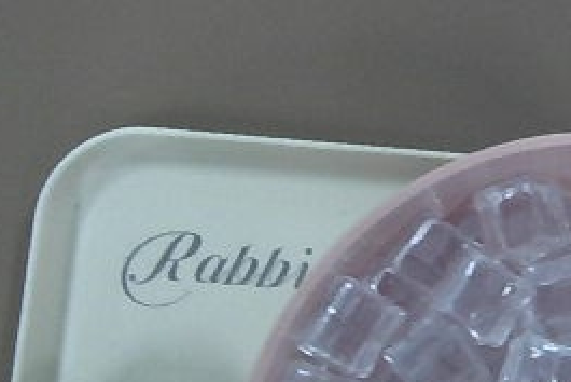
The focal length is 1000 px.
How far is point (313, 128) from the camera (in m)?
0.37
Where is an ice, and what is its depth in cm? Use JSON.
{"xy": [358, 322], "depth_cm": 29.0}
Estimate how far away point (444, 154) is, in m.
0.37
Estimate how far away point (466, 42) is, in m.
0.38
